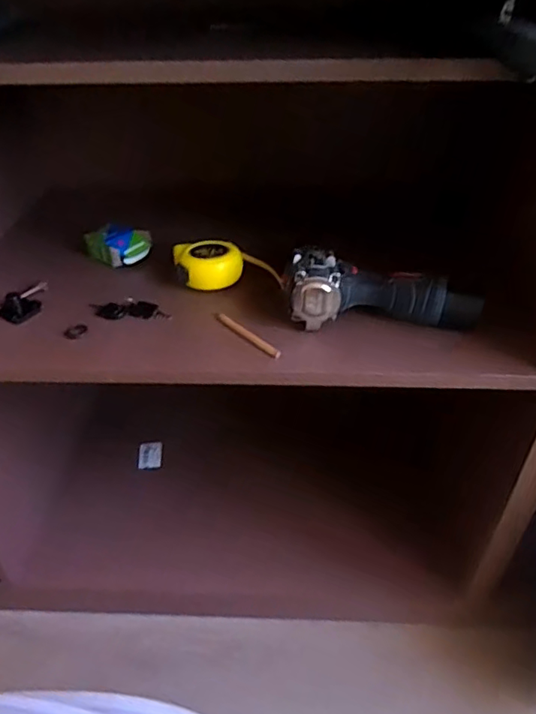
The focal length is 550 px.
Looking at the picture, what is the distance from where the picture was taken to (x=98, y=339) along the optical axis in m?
0.59

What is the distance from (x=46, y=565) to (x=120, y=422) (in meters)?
0.28

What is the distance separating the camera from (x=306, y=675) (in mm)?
812

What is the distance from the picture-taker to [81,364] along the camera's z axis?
1.836 feet

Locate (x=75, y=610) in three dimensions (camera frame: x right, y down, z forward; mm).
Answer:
(-291, 383, 825)

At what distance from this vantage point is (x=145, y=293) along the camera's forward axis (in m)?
0.66

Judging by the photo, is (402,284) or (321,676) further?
(321,676)

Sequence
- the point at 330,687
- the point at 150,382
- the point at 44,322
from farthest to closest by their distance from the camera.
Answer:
the point at 330,687 → the point at 44,322 → the point at 150,382

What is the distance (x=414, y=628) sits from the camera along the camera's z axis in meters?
0.84

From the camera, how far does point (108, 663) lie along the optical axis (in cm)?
75.1

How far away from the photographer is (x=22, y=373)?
557mm

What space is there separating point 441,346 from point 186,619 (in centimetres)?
55.0

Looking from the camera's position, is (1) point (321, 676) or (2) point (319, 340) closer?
(2) point (319, 340)

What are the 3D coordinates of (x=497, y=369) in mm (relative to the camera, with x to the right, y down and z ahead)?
(235, 13, 559)

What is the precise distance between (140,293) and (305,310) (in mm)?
214

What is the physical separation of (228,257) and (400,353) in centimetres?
23.1

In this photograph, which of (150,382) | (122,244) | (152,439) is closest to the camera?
(150,382)

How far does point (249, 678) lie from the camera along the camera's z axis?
31.43 inches

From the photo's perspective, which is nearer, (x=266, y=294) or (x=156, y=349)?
(x=156, y=349)

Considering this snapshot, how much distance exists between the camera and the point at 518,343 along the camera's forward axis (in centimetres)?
54.6

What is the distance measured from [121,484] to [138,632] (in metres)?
0.29

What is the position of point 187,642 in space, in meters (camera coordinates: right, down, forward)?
(-0.117, 0.414, 0.791)

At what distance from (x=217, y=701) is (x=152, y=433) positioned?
0.45 m
